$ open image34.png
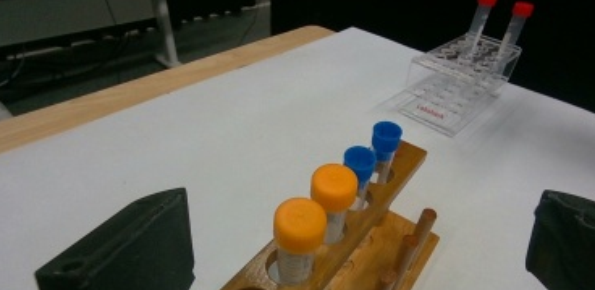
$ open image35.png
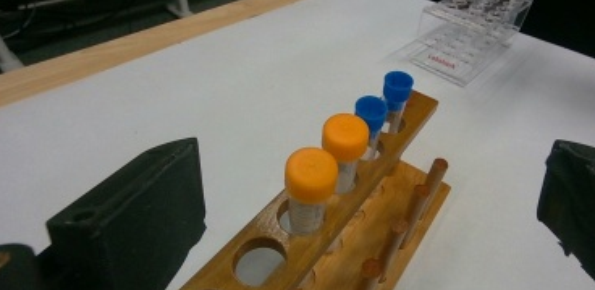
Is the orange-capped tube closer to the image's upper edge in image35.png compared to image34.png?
yes

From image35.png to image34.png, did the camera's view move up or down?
up

